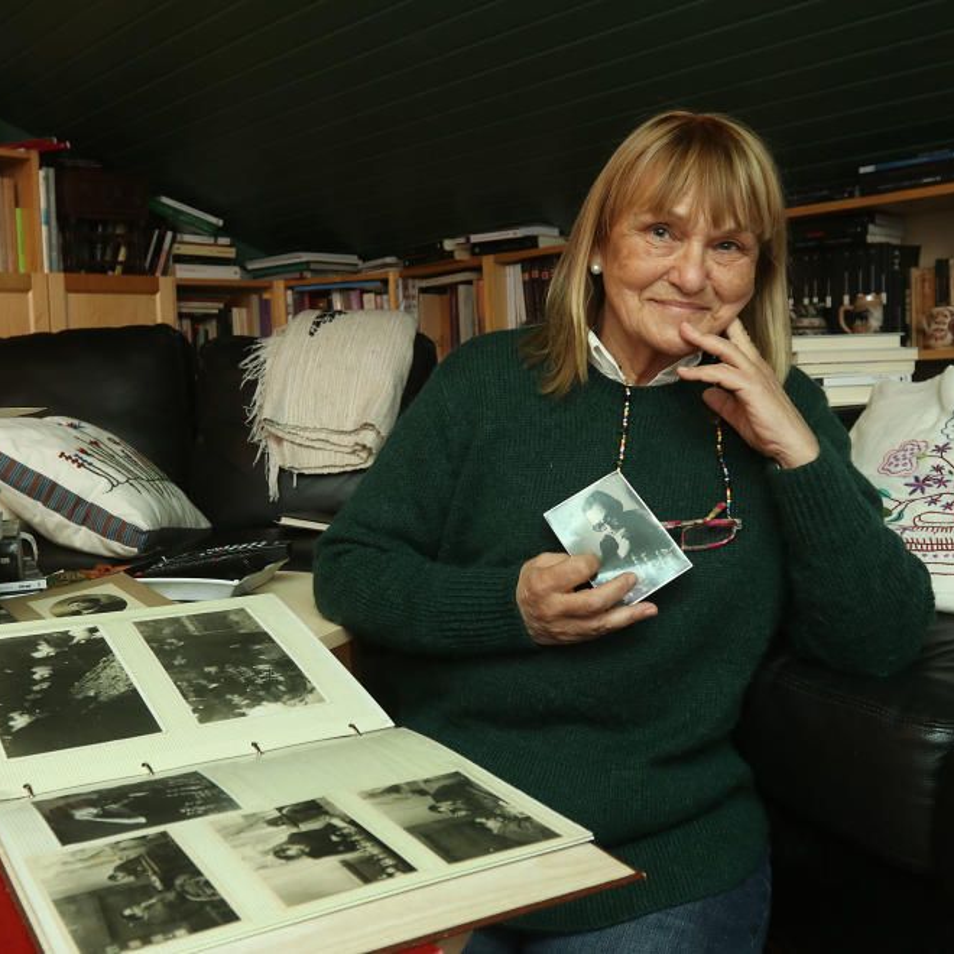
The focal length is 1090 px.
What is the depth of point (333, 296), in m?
3.988
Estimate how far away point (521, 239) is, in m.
3.477
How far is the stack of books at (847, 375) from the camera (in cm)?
240.6
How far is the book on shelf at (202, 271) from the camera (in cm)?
400.0
